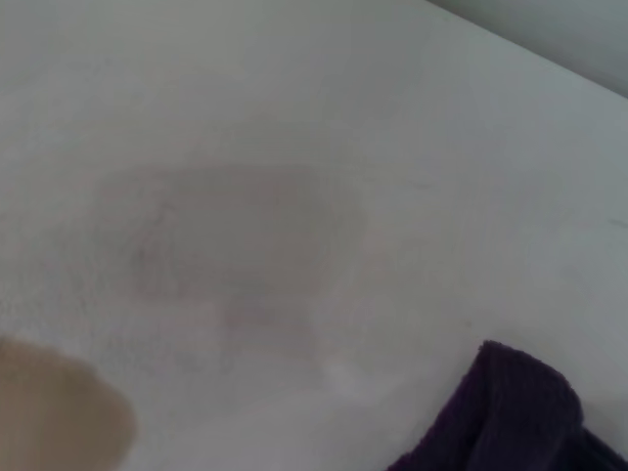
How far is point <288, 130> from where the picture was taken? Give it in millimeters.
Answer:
300 millimeters
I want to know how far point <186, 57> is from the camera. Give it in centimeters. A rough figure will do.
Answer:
32 centimeters
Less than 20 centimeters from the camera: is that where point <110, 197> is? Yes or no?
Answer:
no
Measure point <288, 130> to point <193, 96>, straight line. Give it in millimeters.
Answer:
51 millimeters
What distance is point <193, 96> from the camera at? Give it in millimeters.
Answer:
306 millimeters
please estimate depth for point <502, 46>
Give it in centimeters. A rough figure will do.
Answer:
33 centimeters
